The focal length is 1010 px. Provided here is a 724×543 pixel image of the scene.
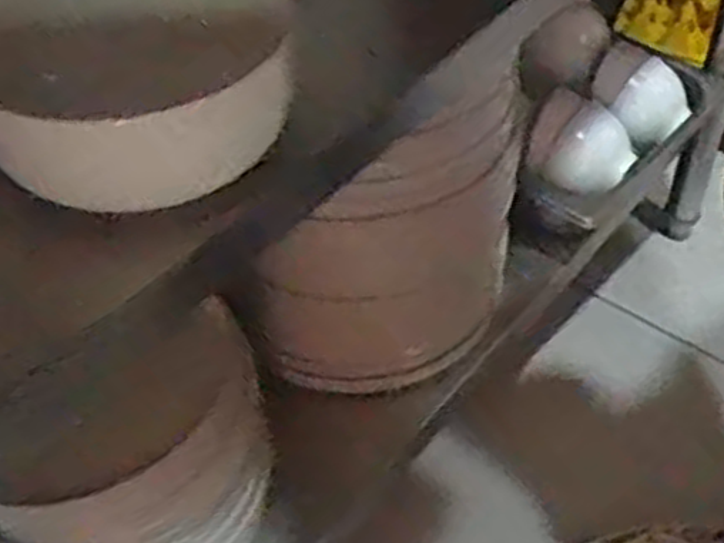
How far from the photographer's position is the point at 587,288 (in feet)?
3.50

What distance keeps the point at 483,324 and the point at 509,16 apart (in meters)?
0.30

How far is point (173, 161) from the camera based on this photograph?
42.3cm

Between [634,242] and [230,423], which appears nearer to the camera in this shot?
[230,423]

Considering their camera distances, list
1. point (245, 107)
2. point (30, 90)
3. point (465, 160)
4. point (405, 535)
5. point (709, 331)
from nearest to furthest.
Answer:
1. point (245, 107)
2. point (30, 90)
3. point (465, 160)
4. point (405, 535)
5. point (709, 331)

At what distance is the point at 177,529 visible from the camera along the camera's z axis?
619 mm

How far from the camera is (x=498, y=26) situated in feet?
1.83

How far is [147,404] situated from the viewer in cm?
55.3

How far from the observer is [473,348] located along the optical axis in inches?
31.72

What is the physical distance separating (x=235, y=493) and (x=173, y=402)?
106 mm

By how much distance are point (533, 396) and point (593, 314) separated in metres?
0.12

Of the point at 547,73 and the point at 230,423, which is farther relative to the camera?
the point at 547,73

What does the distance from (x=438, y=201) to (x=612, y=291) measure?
0.46m

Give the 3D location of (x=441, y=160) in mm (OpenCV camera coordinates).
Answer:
(51, -72, 651)

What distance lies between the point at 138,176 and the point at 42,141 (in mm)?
40

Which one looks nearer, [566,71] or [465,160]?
[465,160]

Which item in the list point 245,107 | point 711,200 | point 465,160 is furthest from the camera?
point 711,200

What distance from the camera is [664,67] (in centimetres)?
93.6

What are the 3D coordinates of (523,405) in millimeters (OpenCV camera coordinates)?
(155, 128, 971)

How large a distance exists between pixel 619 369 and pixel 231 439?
517mm

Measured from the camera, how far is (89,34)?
0.48 metres

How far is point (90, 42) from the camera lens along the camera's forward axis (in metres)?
0.48

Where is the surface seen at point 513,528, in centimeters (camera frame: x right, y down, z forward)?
(13.2, 22.2, 88.3)
